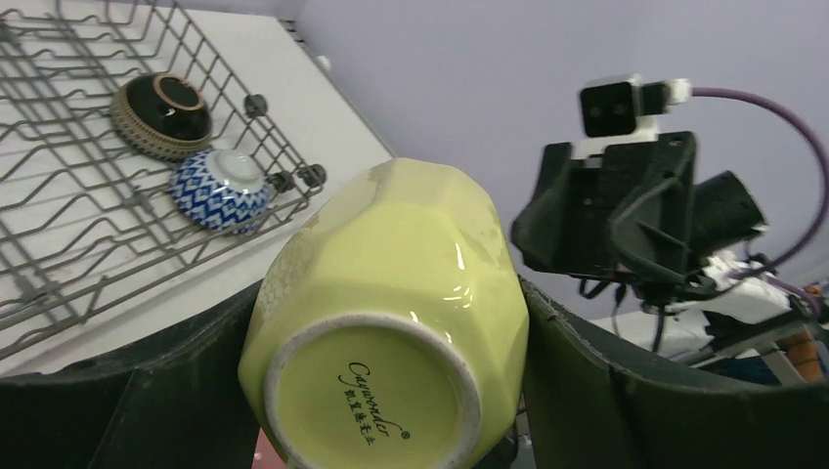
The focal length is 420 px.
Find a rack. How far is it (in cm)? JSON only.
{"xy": [99, 239], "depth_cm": 40.3}
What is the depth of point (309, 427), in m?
0.094
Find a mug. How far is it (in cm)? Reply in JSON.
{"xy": [381, 363], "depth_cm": 8.8}
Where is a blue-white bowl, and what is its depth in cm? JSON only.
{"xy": [220, 190], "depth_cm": 46.6}
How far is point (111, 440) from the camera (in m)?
0.064
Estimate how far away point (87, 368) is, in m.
0.072
